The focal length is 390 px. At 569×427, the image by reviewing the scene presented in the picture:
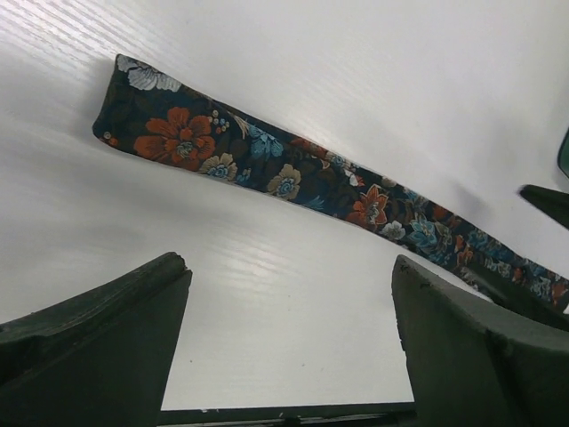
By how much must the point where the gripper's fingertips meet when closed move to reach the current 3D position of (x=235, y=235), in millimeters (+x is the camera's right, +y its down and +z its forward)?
(-31, -5, 81)

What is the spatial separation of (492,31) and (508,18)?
2.3cm

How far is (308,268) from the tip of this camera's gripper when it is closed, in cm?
12.5

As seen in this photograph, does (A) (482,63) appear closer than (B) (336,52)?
No

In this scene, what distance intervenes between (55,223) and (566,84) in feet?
1.635

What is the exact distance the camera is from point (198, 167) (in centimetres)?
19.5

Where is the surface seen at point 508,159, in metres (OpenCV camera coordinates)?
(0.230, -0.055, 0.385)

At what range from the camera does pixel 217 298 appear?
236 mm

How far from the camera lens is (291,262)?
0.858 feet

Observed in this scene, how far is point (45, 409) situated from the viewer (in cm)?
7.0

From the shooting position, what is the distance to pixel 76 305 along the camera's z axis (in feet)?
0.311

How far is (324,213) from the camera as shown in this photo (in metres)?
0.255

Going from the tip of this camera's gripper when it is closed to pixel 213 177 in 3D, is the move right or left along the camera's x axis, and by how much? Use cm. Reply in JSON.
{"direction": "left", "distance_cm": 3.9}

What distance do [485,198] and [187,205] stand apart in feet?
1.020

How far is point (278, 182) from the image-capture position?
0.734 feet

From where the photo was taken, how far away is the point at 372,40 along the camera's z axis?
245mm

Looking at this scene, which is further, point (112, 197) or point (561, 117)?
point (561, 117)

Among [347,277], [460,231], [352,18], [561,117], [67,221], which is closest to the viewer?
[67,221]

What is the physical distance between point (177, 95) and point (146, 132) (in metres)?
0.022

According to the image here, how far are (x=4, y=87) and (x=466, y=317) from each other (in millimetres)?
179

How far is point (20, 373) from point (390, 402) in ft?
1.327

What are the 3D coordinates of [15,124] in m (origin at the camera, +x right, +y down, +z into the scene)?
(-0.107, -0.036, 0.157)

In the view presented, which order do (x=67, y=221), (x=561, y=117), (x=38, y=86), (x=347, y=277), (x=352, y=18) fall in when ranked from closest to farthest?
(x=38, y=86), (x=67, y=221), (x=352, y=18), (x=347, y=277), (x=561, y=117)

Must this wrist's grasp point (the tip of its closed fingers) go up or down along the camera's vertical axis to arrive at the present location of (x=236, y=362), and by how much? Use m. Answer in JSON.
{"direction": "down", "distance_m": 0.082}

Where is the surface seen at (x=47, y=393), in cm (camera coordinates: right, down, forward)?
(-4.3, 3.2, 7.0)

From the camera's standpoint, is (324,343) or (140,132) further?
(324,343)

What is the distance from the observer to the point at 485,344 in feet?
0.229
